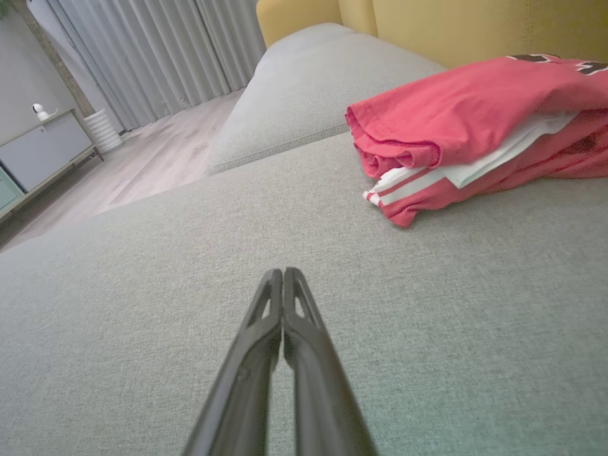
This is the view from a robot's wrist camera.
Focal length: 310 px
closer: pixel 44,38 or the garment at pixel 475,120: garment at pixel 475,120
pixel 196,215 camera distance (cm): 34.3
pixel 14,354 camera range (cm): 24.7
